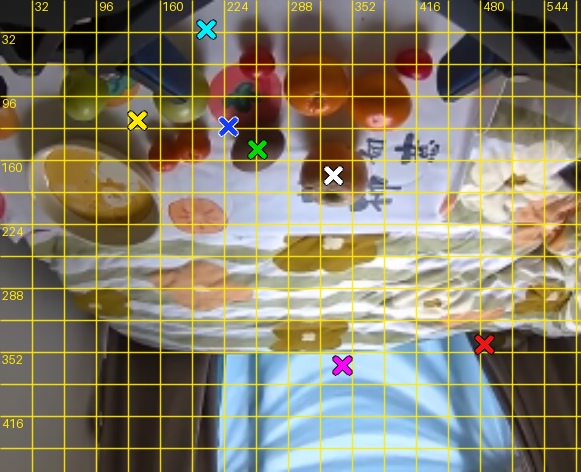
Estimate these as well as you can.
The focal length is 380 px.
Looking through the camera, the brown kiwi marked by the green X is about 0.385 m away.
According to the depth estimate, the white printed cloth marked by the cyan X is 0.305 m from the camera.
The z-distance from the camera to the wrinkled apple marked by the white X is 0.385 m.
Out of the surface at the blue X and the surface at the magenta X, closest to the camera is the surface at the blue X.
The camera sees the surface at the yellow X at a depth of 0.388 m.
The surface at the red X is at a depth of 1.617 m.
